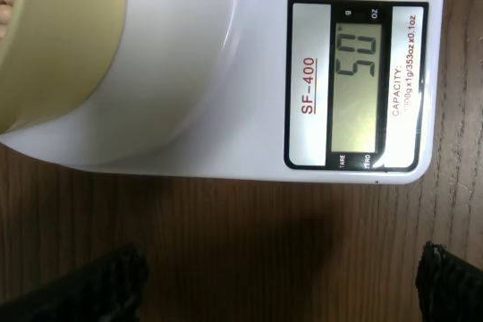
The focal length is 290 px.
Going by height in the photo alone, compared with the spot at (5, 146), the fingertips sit lower.
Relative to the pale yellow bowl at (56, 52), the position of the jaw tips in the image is lower.
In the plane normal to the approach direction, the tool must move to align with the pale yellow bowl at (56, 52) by 0.061 metres to the left and 0.065 metres up.
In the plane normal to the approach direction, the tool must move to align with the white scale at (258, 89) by 0.010 metres to the left and 0.046 metres up.
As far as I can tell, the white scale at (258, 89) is 0.119 metres from the camera.
